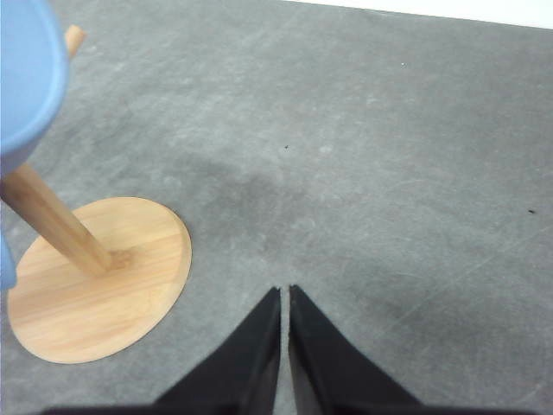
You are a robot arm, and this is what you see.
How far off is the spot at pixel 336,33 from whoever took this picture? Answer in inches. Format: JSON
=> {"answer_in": 21.0}
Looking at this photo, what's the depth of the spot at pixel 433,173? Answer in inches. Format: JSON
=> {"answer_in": 14.2}
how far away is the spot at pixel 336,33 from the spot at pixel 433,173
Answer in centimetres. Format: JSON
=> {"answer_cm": 27.5}
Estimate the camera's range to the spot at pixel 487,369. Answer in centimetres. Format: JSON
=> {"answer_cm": 25.4}
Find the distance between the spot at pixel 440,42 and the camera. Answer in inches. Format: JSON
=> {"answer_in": 19.2}
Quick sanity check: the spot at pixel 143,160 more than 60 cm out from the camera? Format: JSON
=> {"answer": false}
